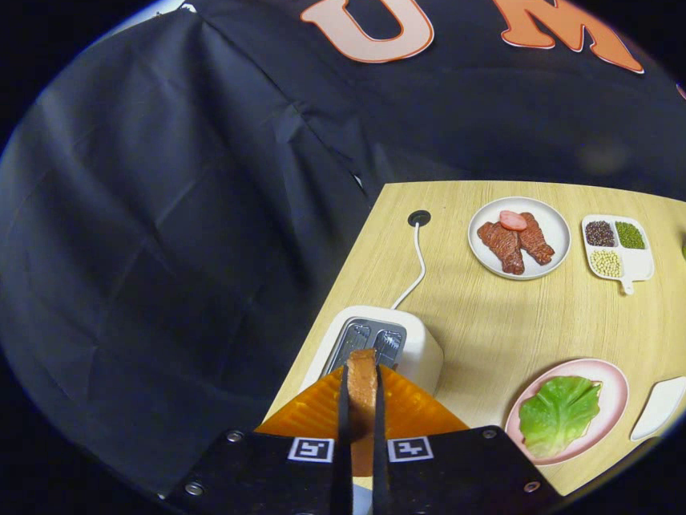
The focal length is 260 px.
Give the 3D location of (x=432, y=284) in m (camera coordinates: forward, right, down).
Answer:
(0.478, 0.170, 0.059)

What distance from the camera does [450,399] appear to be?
1.063 ft

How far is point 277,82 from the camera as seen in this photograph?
0.677 meters

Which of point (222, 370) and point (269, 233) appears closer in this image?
point (222, 370)

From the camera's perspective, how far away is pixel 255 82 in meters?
0.644

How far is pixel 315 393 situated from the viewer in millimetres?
113

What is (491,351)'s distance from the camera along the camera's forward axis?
13.46 inches

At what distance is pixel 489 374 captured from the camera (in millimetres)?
320

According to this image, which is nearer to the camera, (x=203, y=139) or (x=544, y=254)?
(x=544, y=254)

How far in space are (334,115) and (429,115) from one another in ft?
1.070

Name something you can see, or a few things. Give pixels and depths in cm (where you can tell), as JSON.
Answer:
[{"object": "leafy greens", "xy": [558, 413], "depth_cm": 19.3}, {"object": "empty white tray", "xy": [659, 406]}, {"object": "divided white dish", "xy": [636, 261]}, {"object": "white toaster", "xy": [421, 350], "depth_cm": 25.1}, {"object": "toaster cord", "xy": [422, 269]}, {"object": "pink plate", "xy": [611, 389]}]

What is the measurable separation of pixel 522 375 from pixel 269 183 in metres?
0.915

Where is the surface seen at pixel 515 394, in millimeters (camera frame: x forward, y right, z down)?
(275, 250, 232)

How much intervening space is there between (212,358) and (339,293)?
19.73 inches

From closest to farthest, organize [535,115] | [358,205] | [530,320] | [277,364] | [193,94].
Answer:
[530,320] < [535,115] < [193,94] < [277,364] < [358,205]

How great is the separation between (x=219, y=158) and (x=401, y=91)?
0.580 meters

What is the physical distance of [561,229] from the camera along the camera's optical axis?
369 mm

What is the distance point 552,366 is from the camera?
26.8 cm
